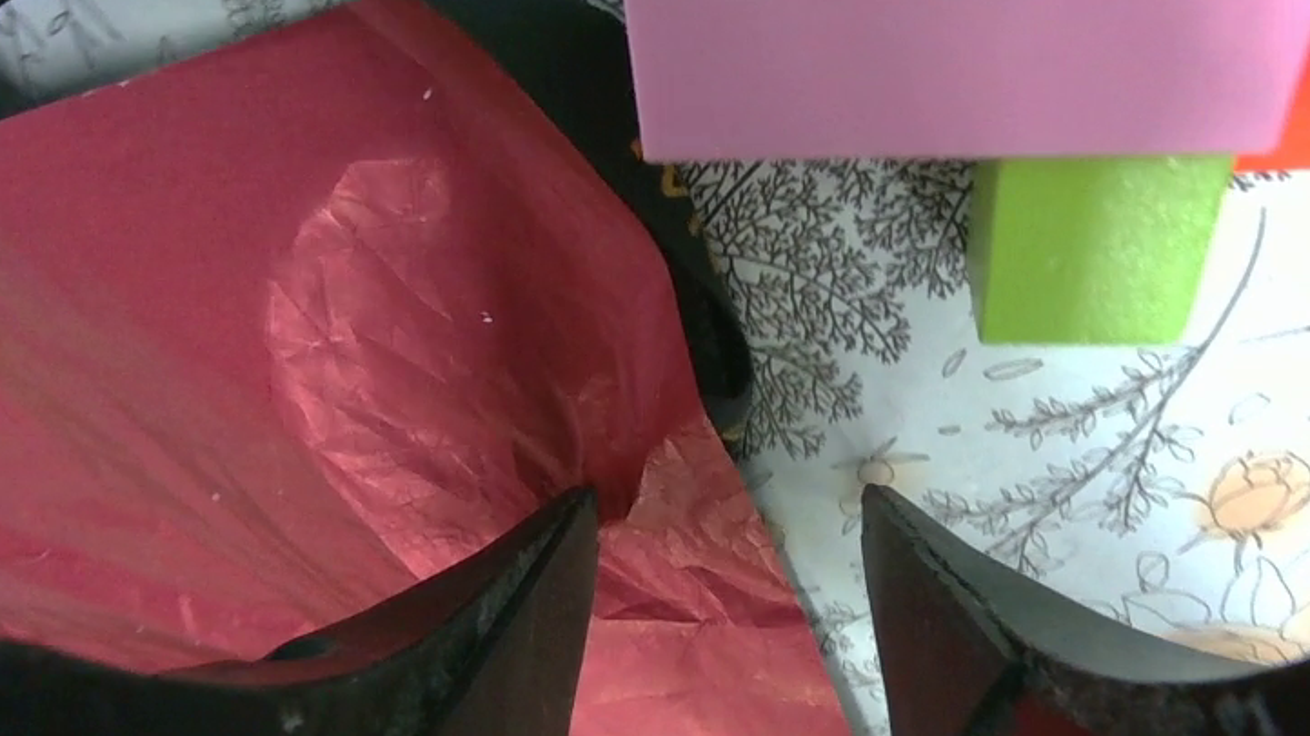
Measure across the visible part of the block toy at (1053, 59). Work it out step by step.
Real size ≈ 6.4 cm
Endpoints: (633, 62), (1307, 58)
Size in pixels = √((1307 - 633)² + (62 - 58)²) = 674 px
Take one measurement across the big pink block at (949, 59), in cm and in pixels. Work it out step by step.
Real size ≈ 6.4 cm
Endpoints: (633, 62), (1309, 57)
Size in pixels = √((1309 - 633)² + (62 - 57)²) = 676 px
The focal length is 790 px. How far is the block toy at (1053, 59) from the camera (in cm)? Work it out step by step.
Distance from the camera = focal length × real size / size in pixels = 790 × 6.4 / 674 = 7.5 cm
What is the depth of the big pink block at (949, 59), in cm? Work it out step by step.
Distance from the camera = focal length × real size / size in pixels = 790 × 6.4 / 676 = 7.5 cm
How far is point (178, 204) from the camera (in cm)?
13.2
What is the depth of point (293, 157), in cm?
12.7
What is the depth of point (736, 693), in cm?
18.8
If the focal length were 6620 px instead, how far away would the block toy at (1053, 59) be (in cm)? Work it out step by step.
Distance from the camera = focal length × real size / size in pixels = 6620 × 6.4 / 674 = 62.9 cm
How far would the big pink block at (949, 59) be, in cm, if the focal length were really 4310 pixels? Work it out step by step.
Distance from the camera = focal length × real size / size in pixels = 4310 × 6.4 / 676 = 40.8 cm
